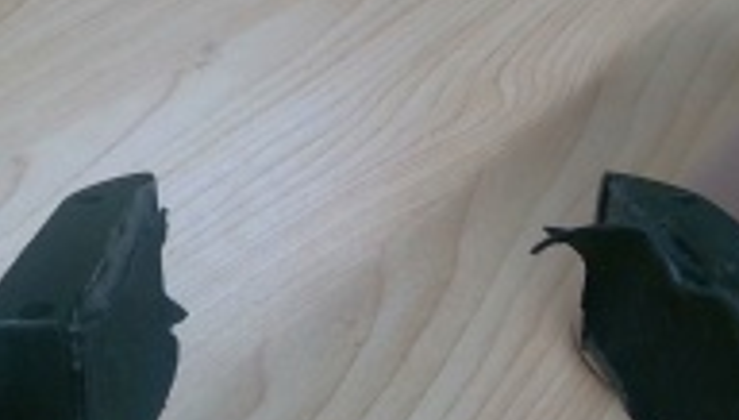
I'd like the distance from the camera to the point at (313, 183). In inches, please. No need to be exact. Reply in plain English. From the lens, the point at (313, 183) is about 11in away.
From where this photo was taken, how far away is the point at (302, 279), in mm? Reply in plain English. Along the camera's viewing axis, the point at (302, 279) is 261mm out.
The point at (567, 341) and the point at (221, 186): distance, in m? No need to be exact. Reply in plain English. The estimated distance from the point at (221, 186) to the point at (567, 341) is 0.12m.
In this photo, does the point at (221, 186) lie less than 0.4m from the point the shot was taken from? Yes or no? yes
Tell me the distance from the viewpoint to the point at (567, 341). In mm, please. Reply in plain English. The depth of the point at (567, 341) is 275mm.
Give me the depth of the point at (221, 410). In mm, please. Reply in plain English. Measured from the camera, the point at (221, 410) is 231mm away.
